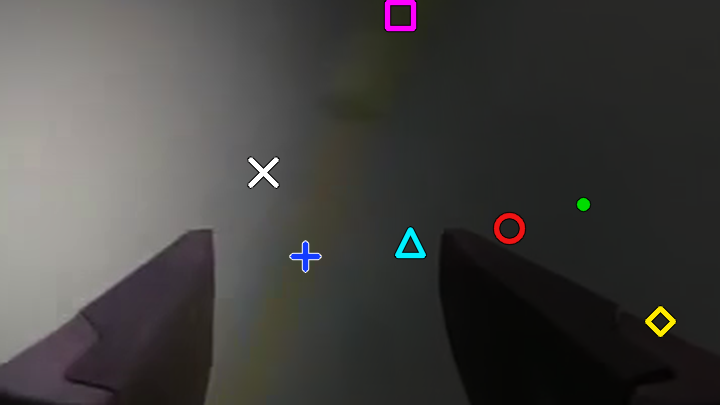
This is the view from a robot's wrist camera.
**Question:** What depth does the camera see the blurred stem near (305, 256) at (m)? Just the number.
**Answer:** 0.134

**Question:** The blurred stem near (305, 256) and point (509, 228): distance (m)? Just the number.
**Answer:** 0.040

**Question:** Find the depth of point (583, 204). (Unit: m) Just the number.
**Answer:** 0.128

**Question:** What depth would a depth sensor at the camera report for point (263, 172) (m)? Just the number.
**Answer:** 0.133

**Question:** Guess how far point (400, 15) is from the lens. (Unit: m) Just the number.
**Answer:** 0.128

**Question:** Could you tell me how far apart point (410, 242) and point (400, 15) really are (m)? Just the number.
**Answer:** 0.044

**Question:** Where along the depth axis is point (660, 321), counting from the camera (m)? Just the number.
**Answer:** 0.128

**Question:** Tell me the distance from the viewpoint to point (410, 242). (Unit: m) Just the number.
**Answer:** 0.132

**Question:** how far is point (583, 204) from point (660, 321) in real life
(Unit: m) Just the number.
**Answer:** 0.025

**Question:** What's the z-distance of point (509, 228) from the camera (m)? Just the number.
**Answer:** 0.130

